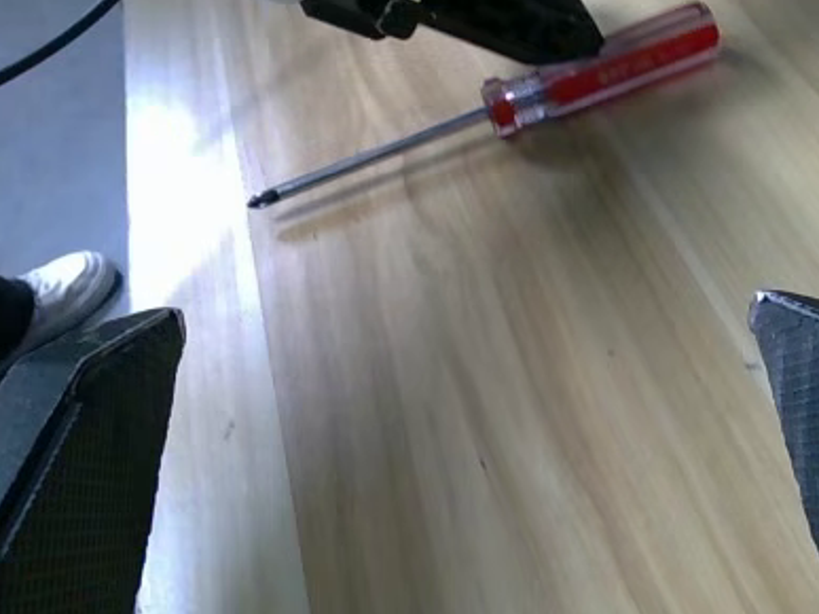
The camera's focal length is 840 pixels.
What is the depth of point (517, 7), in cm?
27.9
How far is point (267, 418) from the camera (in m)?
0.268
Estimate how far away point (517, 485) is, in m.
0.227
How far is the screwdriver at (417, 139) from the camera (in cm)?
30.5
